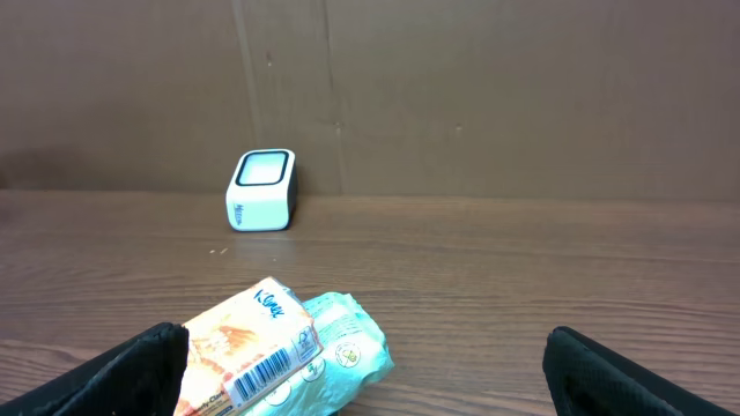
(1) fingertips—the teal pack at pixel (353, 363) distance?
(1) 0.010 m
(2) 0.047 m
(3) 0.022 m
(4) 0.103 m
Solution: 4
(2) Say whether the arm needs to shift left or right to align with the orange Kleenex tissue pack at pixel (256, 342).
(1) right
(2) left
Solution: 2
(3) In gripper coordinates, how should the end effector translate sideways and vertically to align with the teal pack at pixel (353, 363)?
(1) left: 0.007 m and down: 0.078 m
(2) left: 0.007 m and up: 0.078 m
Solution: 1
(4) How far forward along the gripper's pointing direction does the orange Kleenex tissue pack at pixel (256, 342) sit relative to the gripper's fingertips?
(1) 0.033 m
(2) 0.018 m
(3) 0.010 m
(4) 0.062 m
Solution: 4
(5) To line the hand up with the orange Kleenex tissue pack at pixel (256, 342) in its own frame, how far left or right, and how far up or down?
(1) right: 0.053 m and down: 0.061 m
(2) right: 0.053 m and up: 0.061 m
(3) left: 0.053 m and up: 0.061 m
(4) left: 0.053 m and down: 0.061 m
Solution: 4
